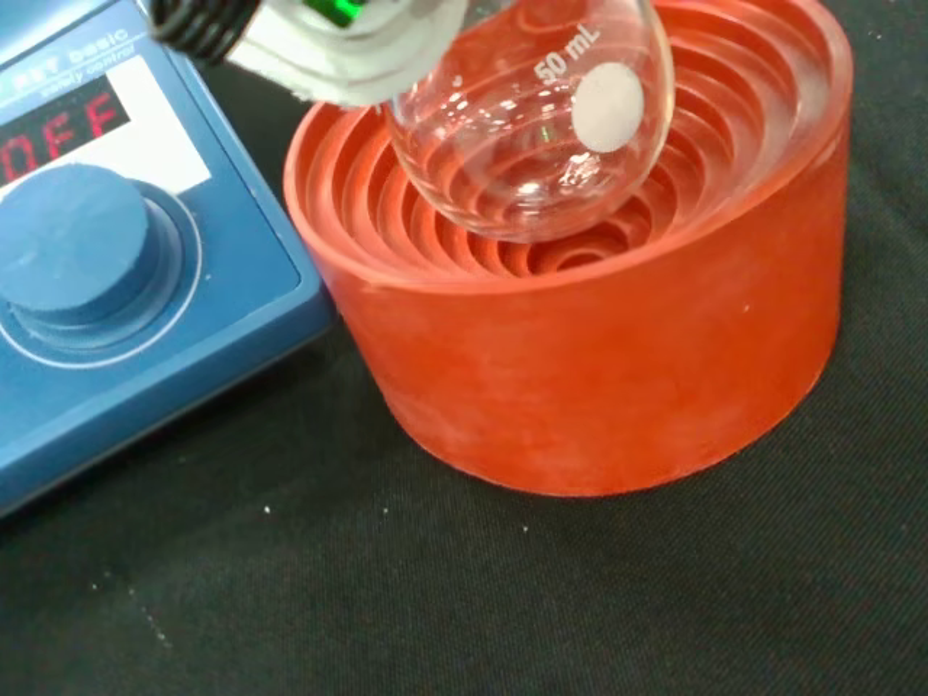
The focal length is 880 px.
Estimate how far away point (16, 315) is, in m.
0.166
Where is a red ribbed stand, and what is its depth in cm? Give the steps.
Pixel: (611, 358)
Edge pixels: (355, 336), (845, 186)
Span in pixels = √((845 - 355)² + (336 - 186)²) = 512 px
Physical span ≈ 8.1 cm
Depth = focal length · physical span / span in pixels = 880 · 8.1 / 512 = 13.9 cm
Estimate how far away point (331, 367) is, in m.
0.189
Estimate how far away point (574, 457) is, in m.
0.144
